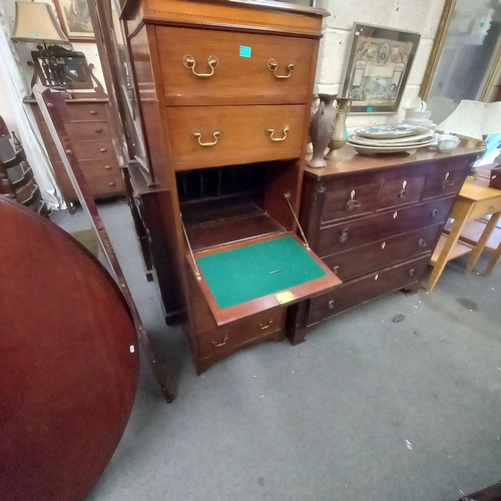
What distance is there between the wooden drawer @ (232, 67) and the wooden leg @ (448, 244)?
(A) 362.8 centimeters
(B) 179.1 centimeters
(B) 179.1 centimeters

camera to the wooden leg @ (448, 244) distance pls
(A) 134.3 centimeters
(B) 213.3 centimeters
(B) 213.3 centimeters

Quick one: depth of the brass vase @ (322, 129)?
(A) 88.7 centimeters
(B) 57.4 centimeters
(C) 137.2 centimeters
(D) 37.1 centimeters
(C) 137.2 centimeters

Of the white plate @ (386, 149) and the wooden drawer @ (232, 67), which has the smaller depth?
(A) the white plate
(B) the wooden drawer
(B) the wooden drawer

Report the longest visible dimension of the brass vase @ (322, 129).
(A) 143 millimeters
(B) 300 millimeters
(B) 300 millimeters

